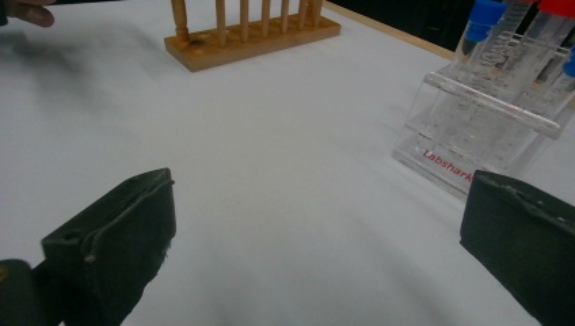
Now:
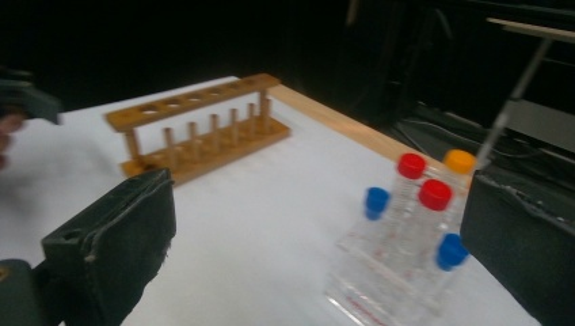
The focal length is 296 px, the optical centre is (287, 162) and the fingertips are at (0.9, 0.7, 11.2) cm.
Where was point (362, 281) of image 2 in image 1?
[449, 128]
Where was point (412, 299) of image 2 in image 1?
[522, 125]
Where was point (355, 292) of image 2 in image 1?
[437, 144]
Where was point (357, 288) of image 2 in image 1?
[440, 138]
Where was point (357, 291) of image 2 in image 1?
[439, 141]
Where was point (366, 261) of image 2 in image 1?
[467, 93]
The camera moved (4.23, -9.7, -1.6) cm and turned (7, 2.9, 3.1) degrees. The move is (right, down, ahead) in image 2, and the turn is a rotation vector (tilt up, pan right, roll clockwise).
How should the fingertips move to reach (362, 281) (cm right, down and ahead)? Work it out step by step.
In image 1: (449, 128)
Lens distortion: small
Corrected for the turn = (449, 128) rotated by (-7, -2.9, -3.1) degrees = (428, 157)
Disparity in y = 157 − 281 = -124 px
Pixels from centre = 157 − 162 = -5 px
Depth = (focal length × move down − pixels from centre × move ahead) ÷ disparity = (296 × (-9.7) − (-5) × (-1.6)) ÷ (-124) = (-2871.2 − 8) ÷ (-124) = -2879.2 ÷ (-124) = 23.2 cm
Right of the camera = (x − centre x) × depth ÷ focal length = (362 − 287) × 23.2 ÷ 296 = 5.9 cm
Down from the camera = (y − centre y) × depth ÷ focal length = (281 − 162) × 23.2 ÷ 296 = 9.3 cm
Offset = (right, down, depth) − fingertips = (5.9, 9.3, 23.2) − (0.9, 0.7, 11.2) = (5.0, 8.6, 12.0) cm
Between the fingers? no
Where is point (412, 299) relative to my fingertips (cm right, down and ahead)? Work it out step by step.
In image 1: (522, 125)
Lens distortion: small
Corrected for the turn = (522, 125) rotated by (-7, -2.9, -3.1) degrees = (495, 150)
Disparity in y = 150 − 299 = -149 px
Pixels from centre = 150 − 162 = -12 px
Depth = (focal length × move down − pixels from centre × move ahead) ÷ disparity = (296 × (-9.7) − (-12) × (-1.6)) ÷ (-149) = (-2871.2 − 19.2) ÷ (-149) = -2890.4 ÷ (-149) = 19.4 cm
Right of the camera ≈ 8.3 cm
Down from the camera ≈ 9.1 cm
Offset = (right, down, depth) − fingertips = (8.3, 9.1, 19.4) − (0.9, 0.7, 11.2) = (7.4, 8.4, 8.2) cm
Between the fingers? no
